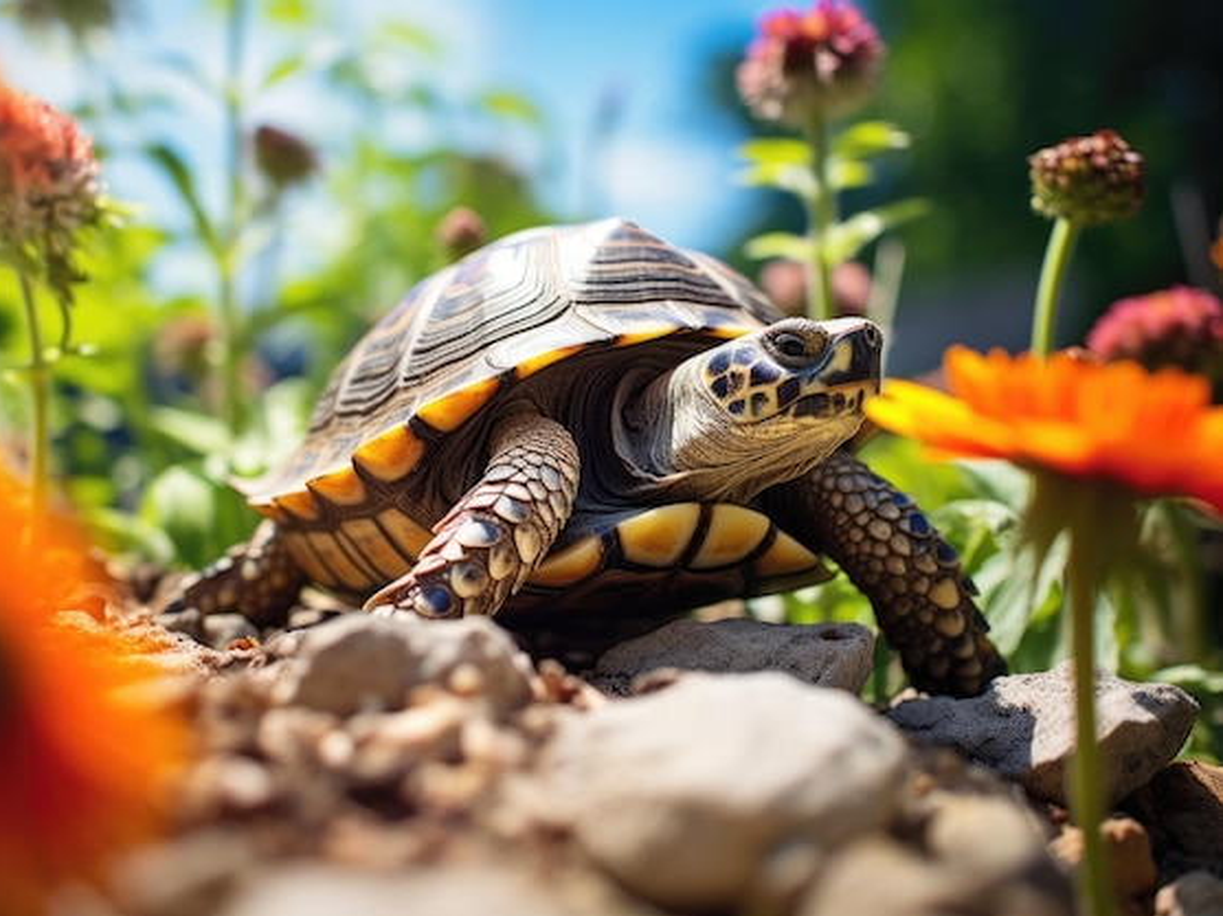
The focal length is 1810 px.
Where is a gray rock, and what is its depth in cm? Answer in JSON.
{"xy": [1050, 728], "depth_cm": 42.3}
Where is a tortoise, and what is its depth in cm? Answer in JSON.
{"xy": [598, 458], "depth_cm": 53.2}
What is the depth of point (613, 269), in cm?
53.3
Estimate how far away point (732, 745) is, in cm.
32.1
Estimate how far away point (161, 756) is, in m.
0.313
